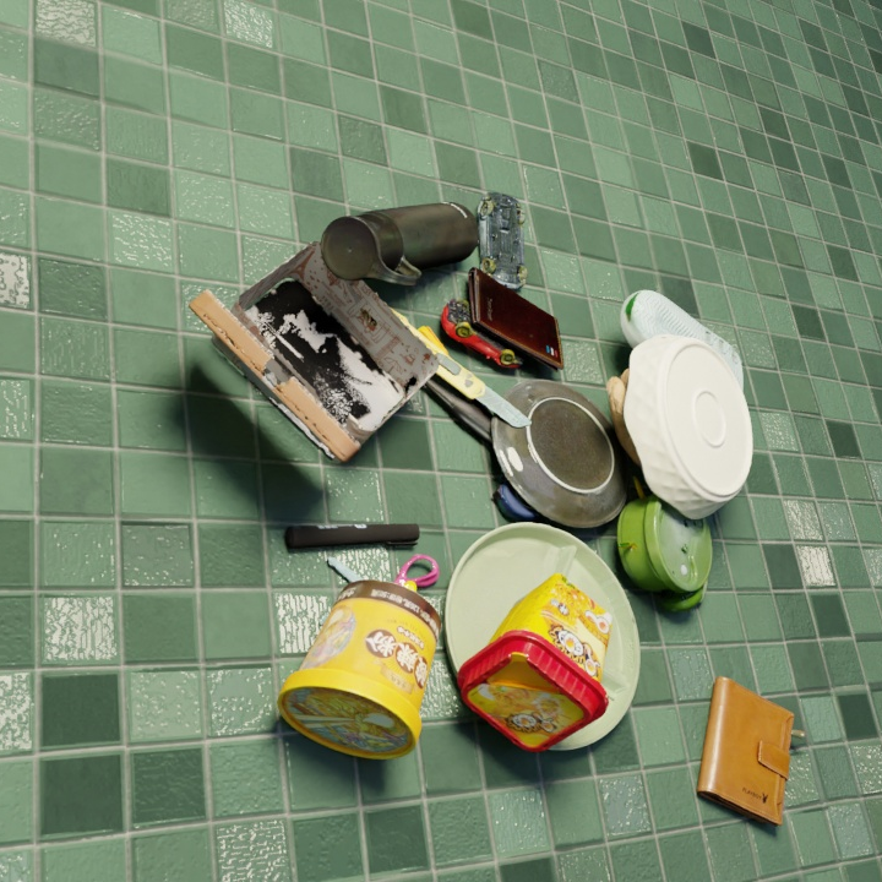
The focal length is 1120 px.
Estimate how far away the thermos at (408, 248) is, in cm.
113.4
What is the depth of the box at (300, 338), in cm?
102.1
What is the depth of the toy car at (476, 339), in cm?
122.7
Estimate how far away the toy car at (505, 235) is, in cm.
130.5
